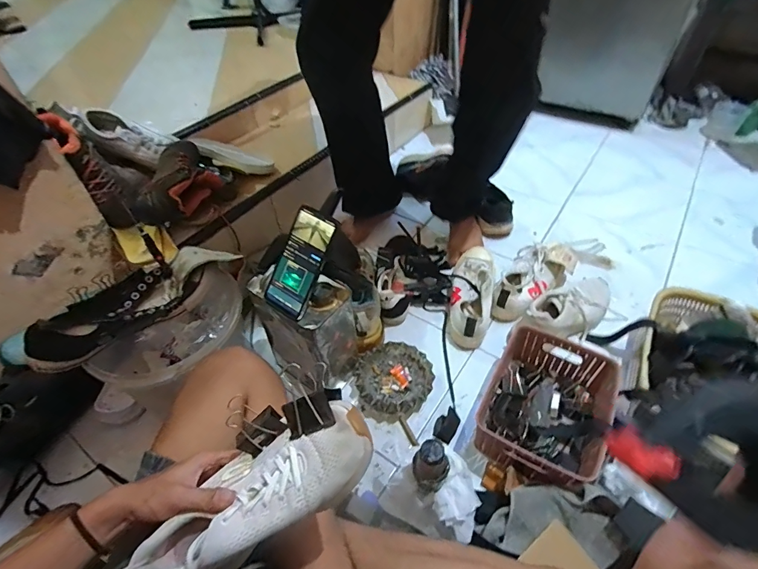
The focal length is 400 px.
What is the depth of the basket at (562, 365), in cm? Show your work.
Opposite edges: (570, 338), (525, 478)
True size across the line of sight ~ 25.9 cm
Size in pixels = sqrt((570 - 525)**2 + (478 - 338)**2) = 147 px
Distance from the camera = focal length * true size / size in pixels = 400 * 25.9 / 147 = 70.5 cm
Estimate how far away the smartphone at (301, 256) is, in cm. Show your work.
Opposite edges: (320, 213), (279, 311)
True size across the line of sight ~ 16.5 cm
Size in pixels = sqrt((320 - 279)**2 + (311 - 213)**2) = 106 px
Distance from the camera = focal length * true size / size in pixels = 400 * 16.5 / 106 = 62.3 cm
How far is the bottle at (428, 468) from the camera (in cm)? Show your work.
Opposite edges: (431, 438), (431, 491)
True size across the line of sight ~ 7.4 cm
Size in pixels = 491 - 438 = 53 px
Distance from the camera = focal length * true size / size in pixels = 400 * 7.4 / 53 = 55.8 cm
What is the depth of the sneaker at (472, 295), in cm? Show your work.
Opposite edges: (475, 246), (466, 350)
True size across the line of sight ~ 23.6 cm
Size in pixels = sqrt((475 - 466)**2 + (350 - 246)**2) = 104 px
Distance from the camera = focal length * true size / size in pixels = 400 * 23.6 / 104 = 90.8 cm
